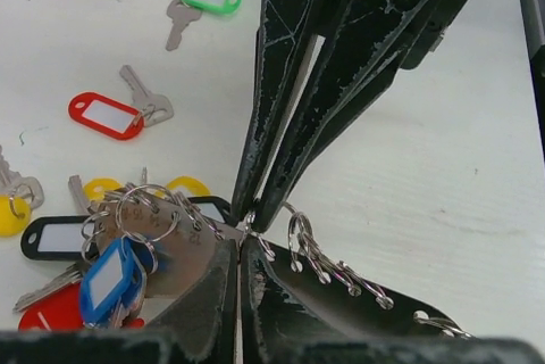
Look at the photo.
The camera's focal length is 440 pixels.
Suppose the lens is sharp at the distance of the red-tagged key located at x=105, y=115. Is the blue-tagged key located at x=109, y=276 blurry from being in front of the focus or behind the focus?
In front of the focus.
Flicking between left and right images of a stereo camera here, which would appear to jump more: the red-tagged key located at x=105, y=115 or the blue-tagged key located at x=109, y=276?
The blue-tagged key.
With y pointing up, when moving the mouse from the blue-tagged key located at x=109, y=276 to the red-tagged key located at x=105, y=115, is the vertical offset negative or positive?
Positive.
